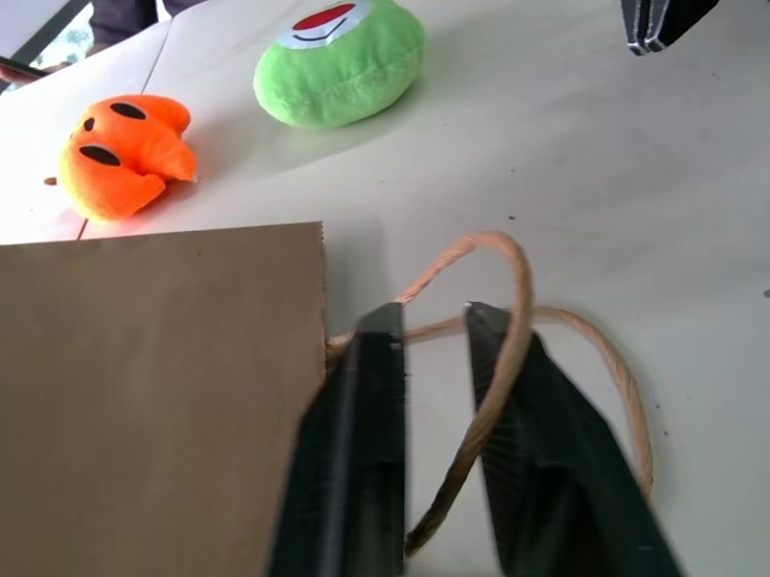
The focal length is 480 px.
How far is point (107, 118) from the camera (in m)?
0.272
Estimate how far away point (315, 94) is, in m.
0.250
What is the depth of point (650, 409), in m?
0.132
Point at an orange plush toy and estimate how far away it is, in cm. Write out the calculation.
Location: (122, 155)
Edges: (63, 186), (189, 116)
Apparent size = √((189 − 63)² + (186 − 116)²) = 144 px
Real size ≈ 8.7 cm
Distance = focal length × real size ÷ apparent size = 480 × 8.7 ÷ 144 = 29.0 cm
